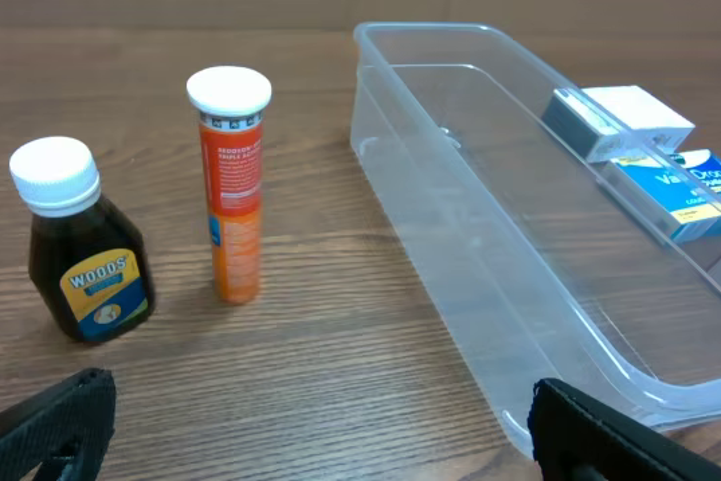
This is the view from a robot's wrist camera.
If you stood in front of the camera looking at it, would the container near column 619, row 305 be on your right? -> no
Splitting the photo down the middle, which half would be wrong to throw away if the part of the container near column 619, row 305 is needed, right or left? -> right
